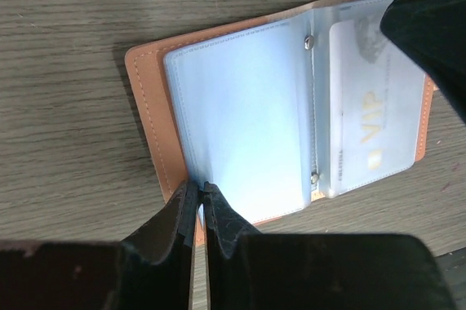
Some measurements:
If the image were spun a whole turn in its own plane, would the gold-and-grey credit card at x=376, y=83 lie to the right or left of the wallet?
right
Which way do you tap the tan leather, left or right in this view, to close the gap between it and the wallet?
right
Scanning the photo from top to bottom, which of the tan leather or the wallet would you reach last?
the wallet
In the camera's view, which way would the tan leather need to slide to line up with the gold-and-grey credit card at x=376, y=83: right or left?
right
